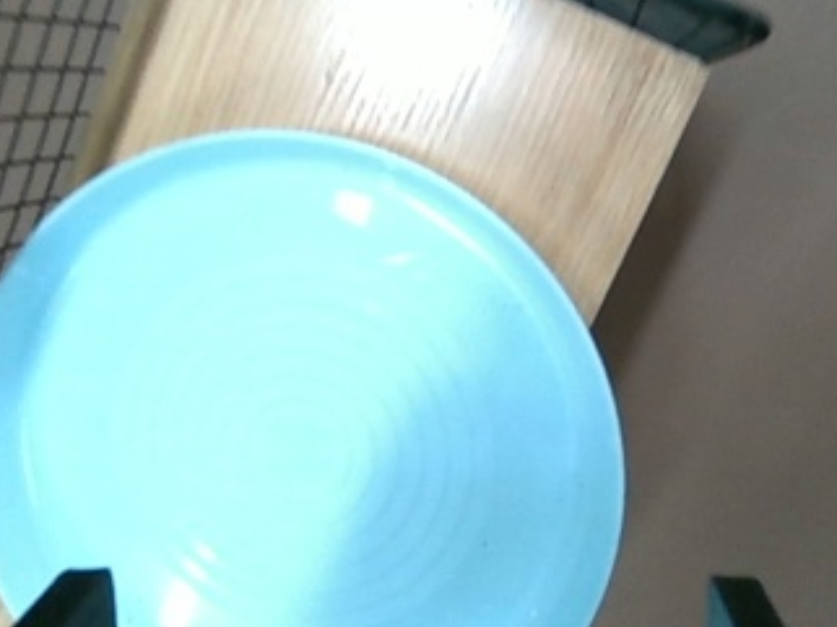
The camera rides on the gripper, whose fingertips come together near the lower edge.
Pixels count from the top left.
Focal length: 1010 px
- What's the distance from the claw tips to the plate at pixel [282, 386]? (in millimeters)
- The Euclidean distance from the gripper fingertips to the plate at pixel [282, 386] is 130 millimeters.
